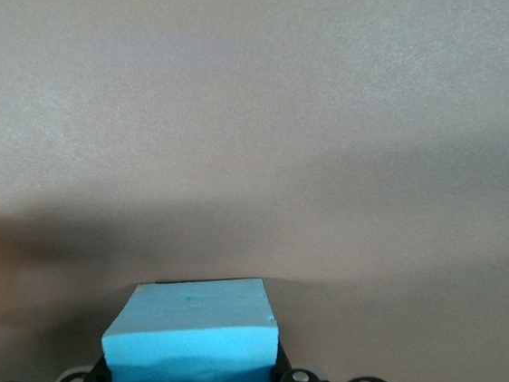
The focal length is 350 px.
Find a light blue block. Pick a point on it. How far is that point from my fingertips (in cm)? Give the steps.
Where the fingertips would meet: at (198, 342), depth ≈ 16.4 cm
Light blue block: at (189, 348), depth ≈ 11.8 cm
Forward = object depth - fingertip depth = 11.8 - 16.4 = -4.6 cm
Right of the fingertips ≈ 0.0 cm
Down from the fingertips ≈ -1.4 cm
Straight-line distance = √(forward² + right² + down²) = √((-4.6)² + 0.0² + (-1.4)²) = 4.8 cm
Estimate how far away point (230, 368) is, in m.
0.119
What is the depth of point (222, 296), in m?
0.151
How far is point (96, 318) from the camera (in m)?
0.195
